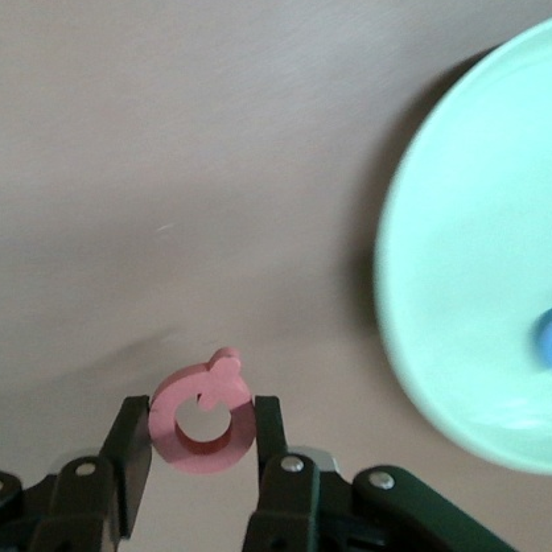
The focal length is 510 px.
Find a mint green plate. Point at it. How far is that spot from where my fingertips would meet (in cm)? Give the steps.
Where the fingertips would meet: pixel (200, 423), depth ≈ 16.4 cm
Mint green plate: pixel (519, 205), depth ≈ 22.6 cm
Forward = object depth − fingertip depth = 22.6 − 16.4 = 6.2 cm
Right of the fingertips ≈ 13.8 cm
Down from the fingertips ≈ -7.4 cm
Total distance = √(forward² + right² + down²) = √(6.2² + 13.8² + (-7.4)²) = 16.8 cm
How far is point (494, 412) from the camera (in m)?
0.23
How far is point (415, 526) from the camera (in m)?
0.09
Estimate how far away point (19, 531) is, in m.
0.10
